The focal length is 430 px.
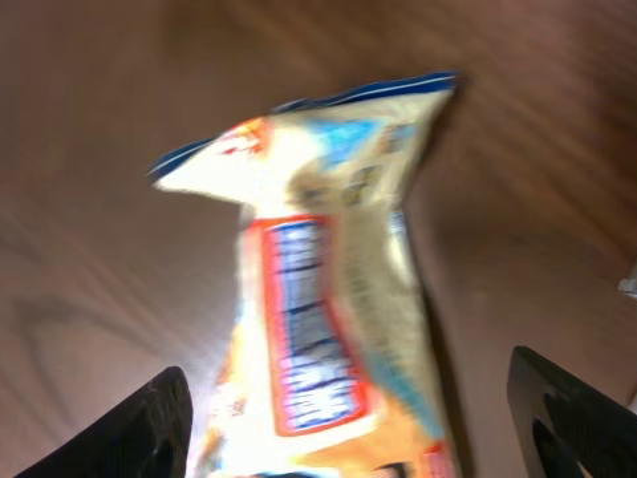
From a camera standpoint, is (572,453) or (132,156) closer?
(572,453)

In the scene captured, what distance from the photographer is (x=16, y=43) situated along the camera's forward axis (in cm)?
28.7

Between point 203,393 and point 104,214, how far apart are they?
0.123 metres

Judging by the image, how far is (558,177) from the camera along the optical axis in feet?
0.702

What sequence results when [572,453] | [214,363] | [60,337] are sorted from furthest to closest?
[60,337] > [214,363] > [572,453]

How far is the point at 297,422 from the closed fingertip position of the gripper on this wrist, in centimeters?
7.3

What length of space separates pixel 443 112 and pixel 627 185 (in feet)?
0.322

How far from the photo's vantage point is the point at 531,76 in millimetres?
219

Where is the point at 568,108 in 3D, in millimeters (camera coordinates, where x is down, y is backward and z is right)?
(-67, -215, 129)

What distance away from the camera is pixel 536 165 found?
0.216 m

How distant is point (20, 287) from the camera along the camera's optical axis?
0.274m

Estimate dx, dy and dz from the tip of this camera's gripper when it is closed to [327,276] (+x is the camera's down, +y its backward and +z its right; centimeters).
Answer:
(-2.0, -7.6, 0.0)

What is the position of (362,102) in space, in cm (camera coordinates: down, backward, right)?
(-5.7, -17.9, 1.9)

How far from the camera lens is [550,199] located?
214mm

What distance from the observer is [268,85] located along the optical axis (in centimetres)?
24.9

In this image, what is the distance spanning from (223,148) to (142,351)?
0.491 ft

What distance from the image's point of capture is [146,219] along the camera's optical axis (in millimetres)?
259

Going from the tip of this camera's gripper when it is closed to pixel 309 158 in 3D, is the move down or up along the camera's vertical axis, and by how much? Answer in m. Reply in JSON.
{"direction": "up", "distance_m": 0.065}

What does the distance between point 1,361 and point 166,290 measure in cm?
12.0

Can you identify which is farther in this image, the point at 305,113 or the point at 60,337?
the point at 60,337

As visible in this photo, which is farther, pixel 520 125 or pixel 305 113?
pixel 520 125

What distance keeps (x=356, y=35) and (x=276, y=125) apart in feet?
0.378

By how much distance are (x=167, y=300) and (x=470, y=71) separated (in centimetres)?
21.2

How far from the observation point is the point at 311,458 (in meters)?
0.159

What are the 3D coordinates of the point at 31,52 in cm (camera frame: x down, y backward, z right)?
(-12.1, -28.4, -18.7)

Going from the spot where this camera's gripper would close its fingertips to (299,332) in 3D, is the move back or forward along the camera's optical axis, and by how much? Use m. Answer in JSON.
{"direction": "forward", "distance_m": 0.067}

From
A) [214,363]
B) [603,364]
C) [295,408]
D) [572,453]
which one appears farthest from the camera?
[214,363]
